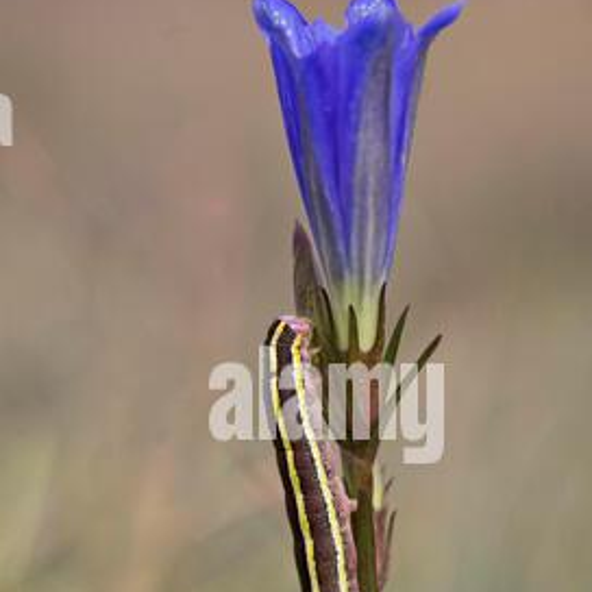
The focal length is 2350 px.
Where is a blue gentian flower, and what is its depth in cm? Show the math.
Pixel: (351, 133)
Opposite edges: (351, 3), (364, 347)
Size in pixels = √((364 - 351)² + (347 - 3)²) = 344 px
Real size ≈ 3.1 cm
Distance from the camera = focal length × real size / size in pixels = 2350 × 3.1 / 344 = 21.2 cm
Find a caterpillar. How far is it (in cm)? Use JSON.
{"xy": [323, 553], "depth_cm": 21.3}
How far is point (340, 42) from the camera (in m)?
0.21
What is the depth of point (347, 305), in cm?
21.3
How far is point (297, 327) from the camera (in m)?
0.21
